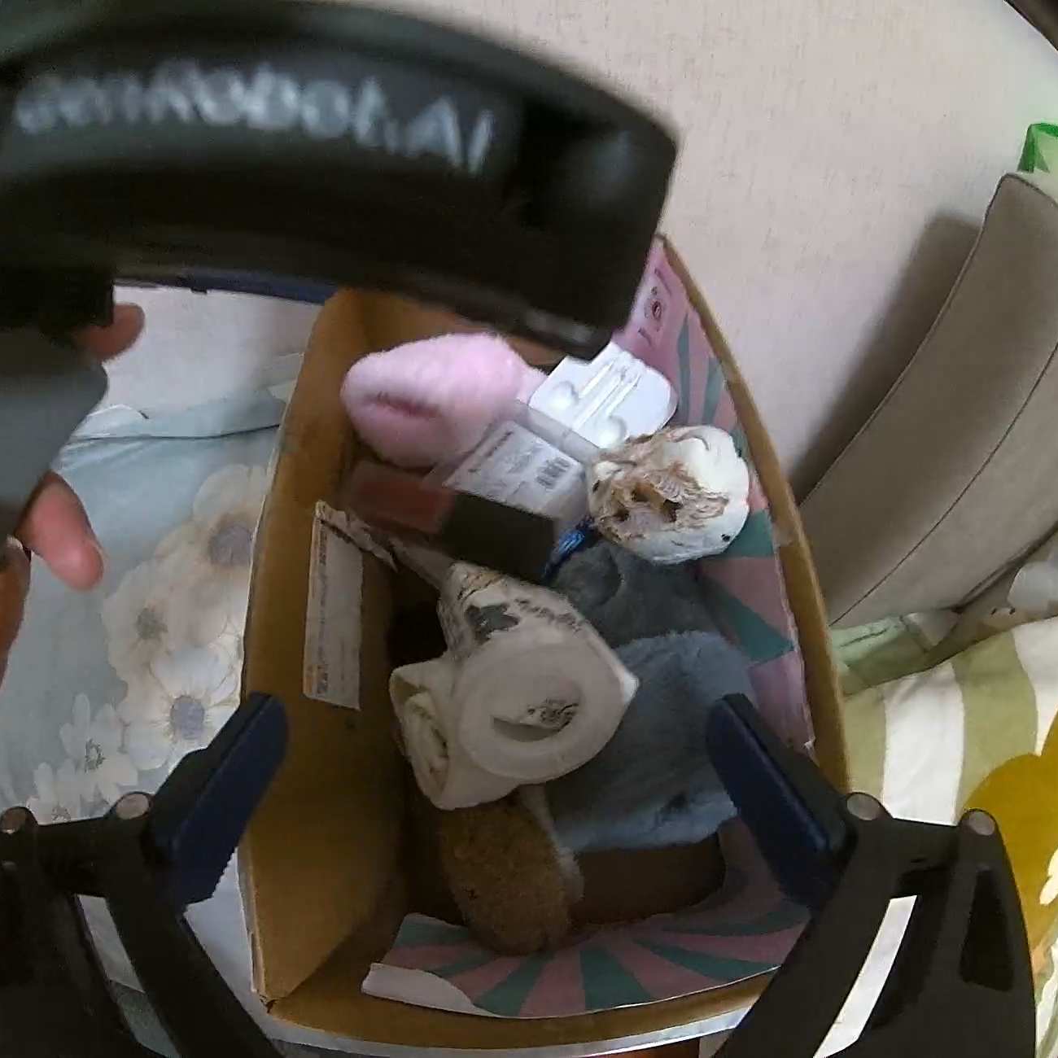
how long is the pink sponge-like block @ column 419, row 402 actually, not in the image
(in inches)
I make the pink sponge-like block @ column 419, row 402 about 3.0 inches.
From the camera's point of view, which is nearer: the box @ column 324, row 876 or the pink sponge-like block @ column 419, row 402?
Going with the box.
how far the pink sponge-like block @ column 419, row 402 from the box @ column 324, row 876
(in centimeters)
I'd say 17.2 centimeters.
